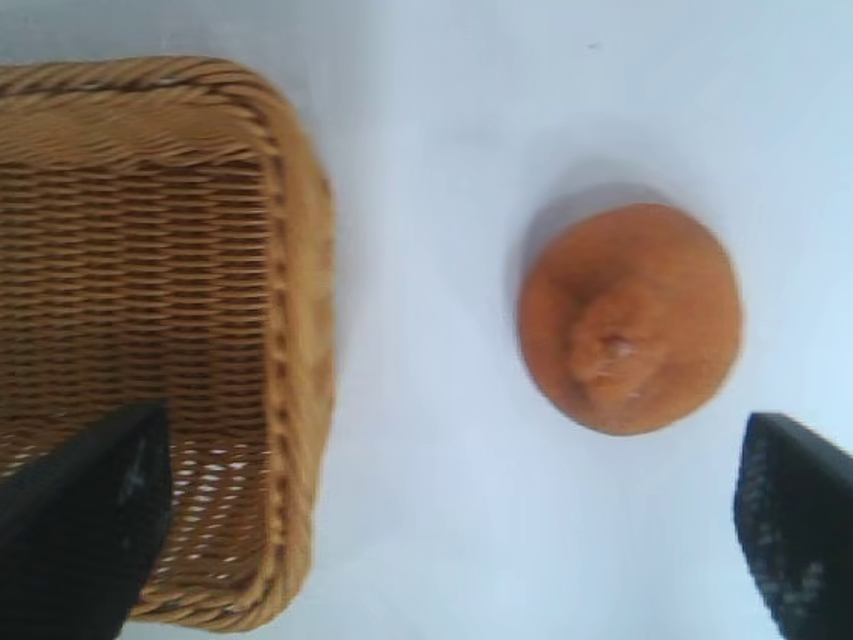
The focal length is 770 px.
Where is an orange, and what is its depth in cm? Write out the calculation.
Location: (629, 317)
Edges: (522, 350), (739, 290)
Size in pixels = √((739 - 522)² + (350 - 290)²) = 225 px
Actual size ≈ 8.9 cm
Distance = focal length · actual size / size in pixels = 770 · 8.9 / 225 = 30.5 cm
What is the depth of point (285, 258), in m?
0.241
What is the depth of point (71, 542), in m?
0.091
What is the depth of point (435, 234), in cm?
32.6
